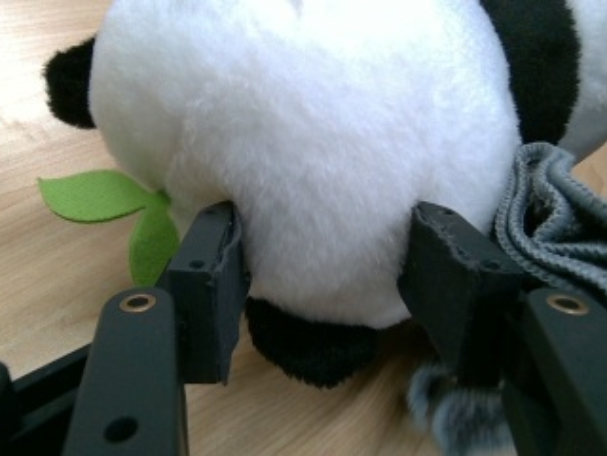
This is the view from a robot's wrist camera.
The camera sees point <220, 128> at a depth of 9.1 cm.
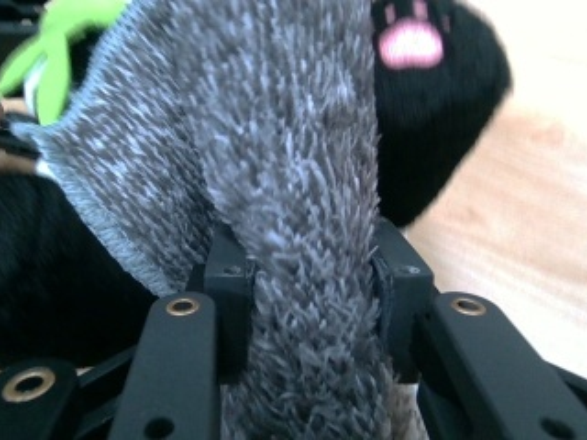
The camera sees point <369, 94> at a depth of 8.1 cm.
